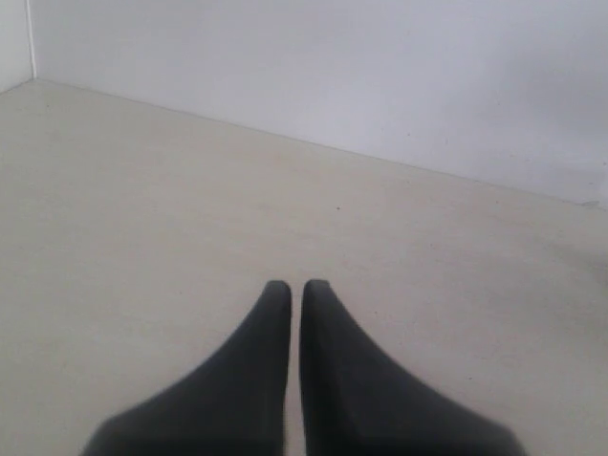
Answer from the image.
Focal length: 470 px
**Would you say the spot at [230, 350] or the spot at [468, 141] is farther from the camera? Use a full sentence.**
Comparing the spot at [468, 141] and the spot at [230, 350], the more distant object is the spot at [468, 141].

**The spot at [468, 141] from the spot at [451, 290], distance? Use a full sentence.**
The Euclidean distance from the spot at [468, 141] to the spot at [451, 290] measures 26.9 centimetres.

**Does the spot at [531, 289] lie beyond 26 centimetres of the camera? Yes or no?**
yes

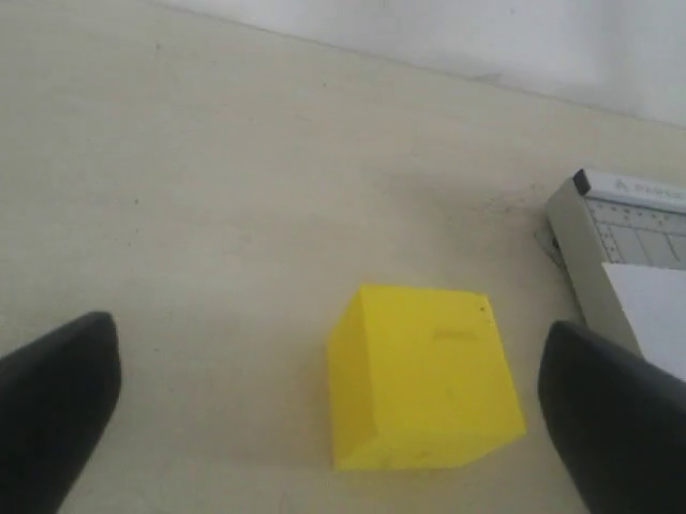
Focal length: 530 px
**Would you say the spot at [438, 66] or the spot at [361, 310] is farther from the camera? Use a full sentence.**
Comparing the spot at [361, 310] and the spot at [438, 66], the more distant object is the spot at [438, 66].

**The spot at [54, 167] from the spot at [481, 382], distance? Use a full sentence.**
The Euclidean distance from the spot at [54, 167] to the spot at [481, 382] measures 25.1 centimetres.

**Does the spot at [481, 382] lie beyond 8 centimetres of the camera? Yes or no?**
yes

